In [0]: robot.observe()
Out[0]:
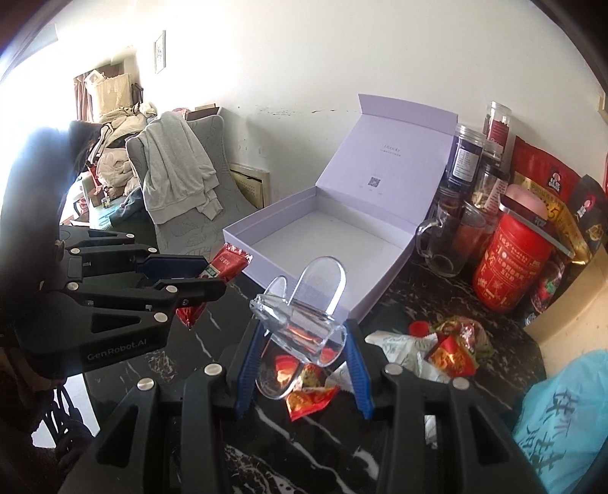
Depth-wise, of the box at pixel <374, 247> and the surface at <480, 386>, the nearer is the surface at <480, 386>.
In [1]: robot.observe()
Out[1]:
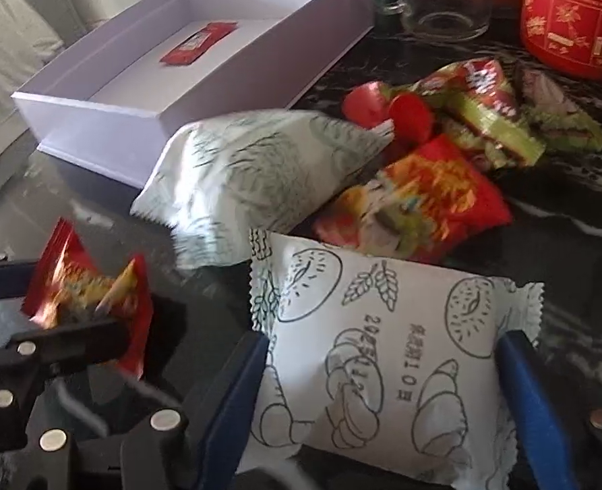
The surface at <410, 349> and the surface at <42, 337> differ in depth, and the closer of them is the surface at <410, 349>.
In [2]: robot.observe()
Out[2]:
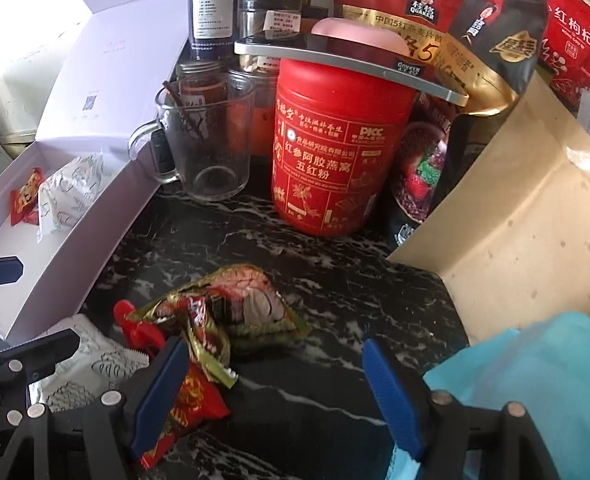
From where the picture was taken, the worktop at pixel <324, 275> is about 24 centimeters away.
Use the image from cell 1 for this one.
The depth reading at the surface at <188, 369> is 16 centimeters.
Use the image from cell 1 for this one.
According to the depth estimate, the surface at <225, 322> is 17 centimeters from the camera.
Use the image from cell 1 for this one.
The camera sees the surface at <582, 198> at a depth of 17 centimeters.
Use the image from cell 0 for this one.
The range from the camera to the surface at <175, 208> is 78 centimeters.
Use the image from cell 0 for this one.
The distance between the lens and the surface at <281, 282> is 16 centimeters.
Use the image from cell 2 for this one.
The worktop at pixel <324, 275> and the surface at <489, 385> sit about 16 centimeters from each other.
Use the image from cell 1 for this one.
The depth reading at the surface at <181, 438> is 8 centimeters.
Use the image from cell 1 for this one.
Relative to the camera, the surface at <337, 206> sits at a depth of 16 centimeters.
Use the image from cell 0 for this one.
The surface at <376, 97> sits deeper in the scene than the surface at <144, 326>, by 30 centimeters.
